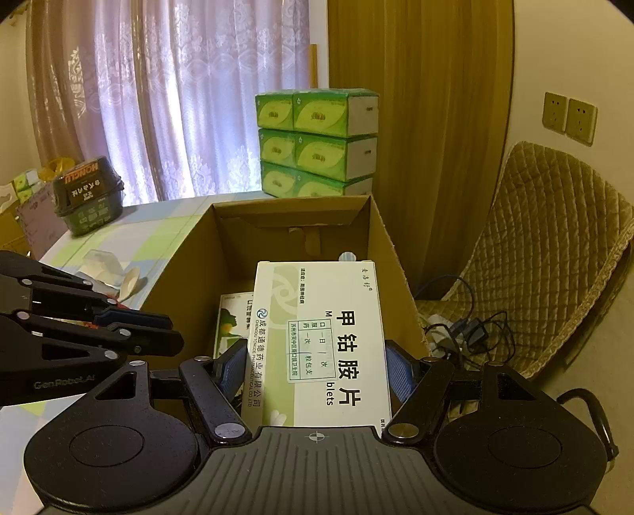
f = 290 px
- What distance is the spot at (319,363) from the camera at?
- 11.7 cm
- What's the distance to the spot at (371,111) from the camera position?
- 46.0 cm
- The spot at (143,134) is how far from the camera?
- 121.3 cm
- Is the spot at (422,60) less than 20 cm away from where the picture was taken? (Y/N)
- N
